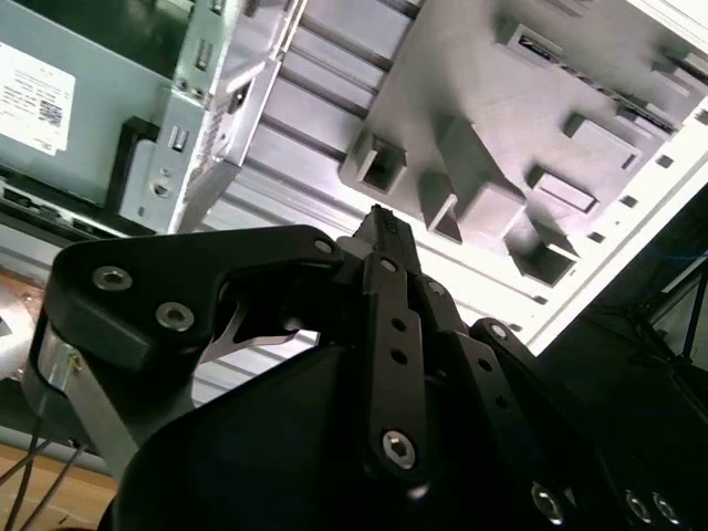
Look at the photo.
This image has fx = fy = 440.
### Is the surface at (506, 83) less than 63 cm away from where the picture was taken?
yep

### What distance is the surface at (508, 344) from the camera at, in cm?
11.8 cm

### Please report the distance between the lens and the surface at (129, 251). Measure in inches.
3.3 in

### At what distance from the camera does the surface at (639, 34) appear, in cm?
30.2 cm

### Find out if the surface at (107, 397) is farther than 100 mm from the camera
nope

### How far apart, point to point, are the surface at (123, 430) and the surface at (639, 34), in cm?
38.1 cm

